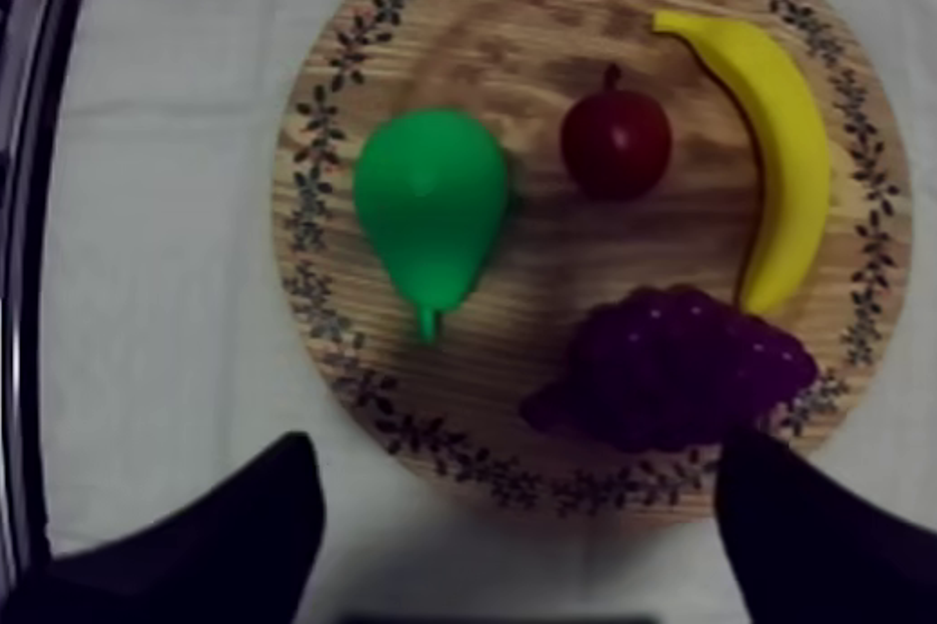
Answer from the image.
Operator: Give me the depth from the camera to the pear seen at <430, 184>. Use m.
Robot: The pear seen at <430, 184> appears at a camera distance of 0.256 metres.
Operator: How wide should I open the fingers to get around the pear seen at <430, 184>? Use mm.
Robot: The real width of the pear seen at <430, 184> is roughly 57 millimetres.
